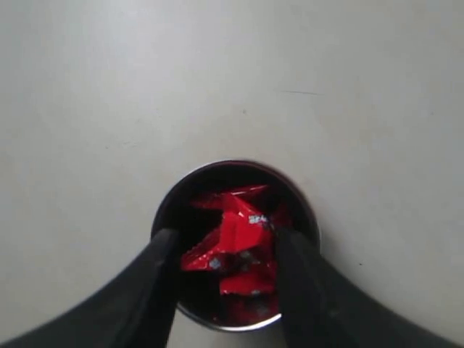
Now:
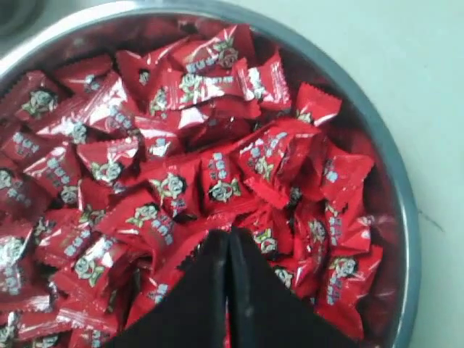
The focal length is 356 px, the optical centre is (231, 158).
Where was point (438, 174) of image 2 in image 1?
out of view
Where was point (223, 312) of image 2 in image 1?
on the gripper
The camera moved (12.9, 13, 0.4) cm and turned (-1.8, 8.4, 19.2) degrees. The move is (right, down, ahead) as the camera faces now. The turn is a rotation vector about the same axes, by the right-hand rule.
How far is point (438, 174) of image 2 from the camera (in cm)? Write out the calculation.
Match in image 1: out of view, so can't triangulate
Depth ≈ 20.0 cm
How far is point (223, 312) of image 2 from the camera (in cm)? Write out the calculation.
Match in image 1: it moves with the camera, so can't triangulate
Depth ≈ 7.2 cm
